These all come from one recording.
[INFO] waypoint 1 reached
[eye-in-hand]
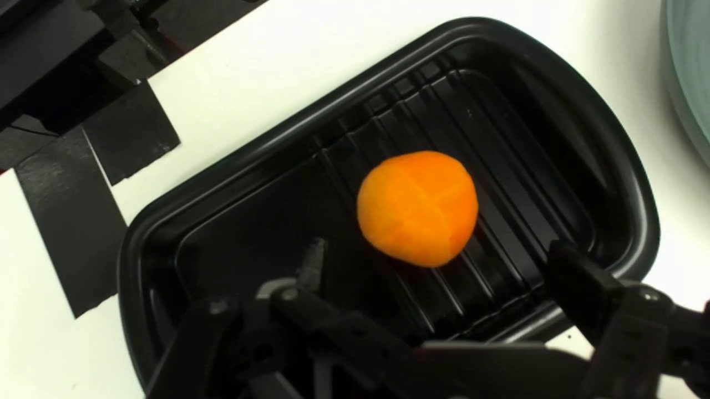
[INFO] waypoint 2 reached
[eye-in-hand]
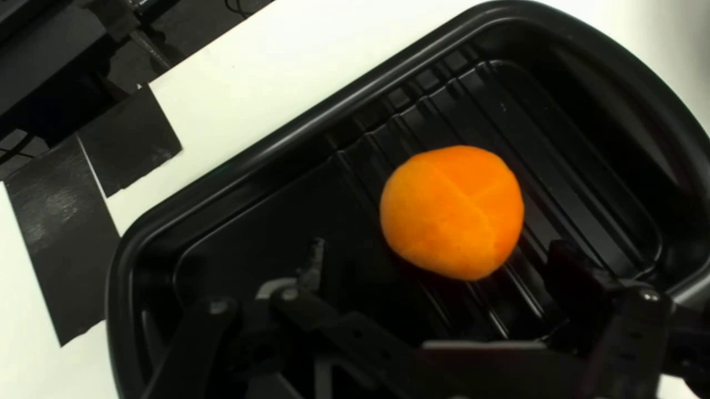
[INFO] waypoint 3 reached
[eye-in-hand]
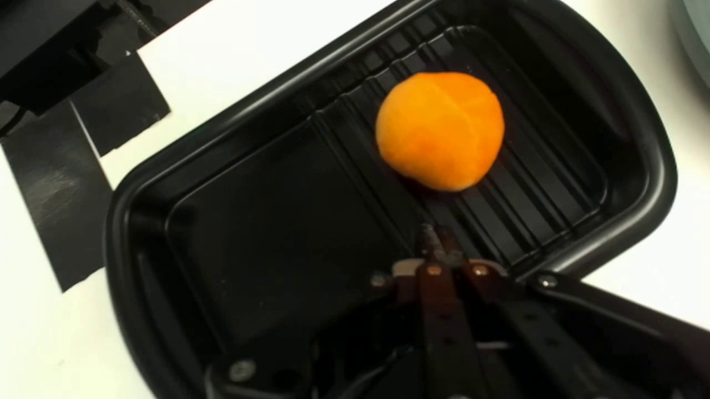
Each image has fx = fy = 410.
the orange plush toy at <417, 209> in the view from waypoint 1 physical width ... 5.6 cm
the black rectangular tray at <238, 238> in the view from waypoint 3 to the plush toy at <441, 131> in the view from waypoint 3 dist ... 11.7 cm
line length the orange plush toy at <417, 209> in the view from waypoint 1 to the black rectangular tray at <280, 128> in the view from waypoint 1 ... 8.3 cm
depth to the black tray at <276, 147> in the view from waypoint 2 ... 18.2 cm
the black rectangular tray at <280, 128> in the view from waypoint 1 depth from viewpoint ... 20.7 cm
